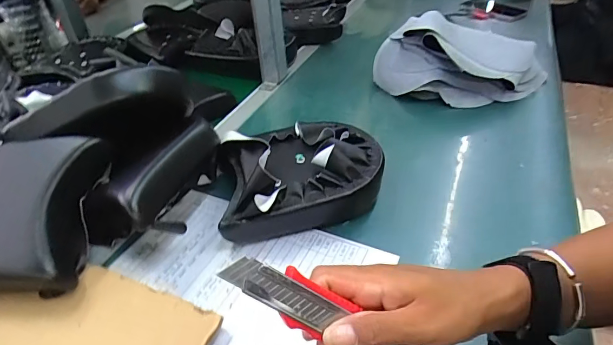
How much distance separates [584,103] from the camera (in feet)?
3.485

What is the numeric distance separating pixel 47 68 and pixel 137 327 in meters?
0.751

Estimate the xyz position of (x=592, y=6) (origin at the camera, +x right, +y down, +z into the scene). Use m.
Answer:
(0.758, -0.441, 1.107)

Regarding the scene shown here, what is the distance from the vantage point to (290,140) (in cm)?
56.5

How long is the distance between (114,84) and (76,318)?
270 millimetres

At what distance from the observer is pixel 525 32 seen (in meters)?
1.101

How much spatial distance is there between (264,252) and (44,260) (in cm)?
22.5

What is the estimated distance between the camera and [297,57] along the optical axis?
3.128 ft

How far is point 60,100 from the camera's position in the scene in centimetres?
48.9

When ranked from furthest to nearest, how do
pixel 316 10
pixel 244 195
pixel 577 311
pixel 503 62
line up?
pixel 316 10, pixel 503 62, pixel 244 195, pixel 577 311

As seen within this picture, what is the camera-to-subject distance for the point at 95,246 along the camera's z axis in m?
0.489

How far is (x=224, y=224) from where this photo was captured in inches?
17.79

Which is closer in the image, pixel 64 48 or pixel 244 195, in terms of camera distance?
pixel 244 195

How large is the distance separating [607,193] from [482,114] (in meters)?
0.390

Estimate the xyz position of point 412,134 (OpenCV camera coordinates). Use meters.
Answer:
(0.182, -0.066, 0.705)

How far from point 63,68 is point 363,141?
0.709 metres

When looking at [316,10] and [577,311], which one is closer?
[577,311]

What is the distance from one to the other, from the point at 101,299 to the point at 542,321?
39.0cm

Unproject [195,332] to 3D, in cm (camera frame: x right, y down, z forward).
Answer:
(-10.2, 14.6, 36.7)

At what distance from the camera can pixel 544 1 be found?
1.193 m

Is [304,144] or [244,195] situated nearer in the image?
[244,195]

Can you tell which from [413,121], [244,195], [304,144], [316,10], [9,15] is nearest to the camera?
[244,195]

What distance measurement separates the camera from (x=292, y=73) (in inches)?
34.46
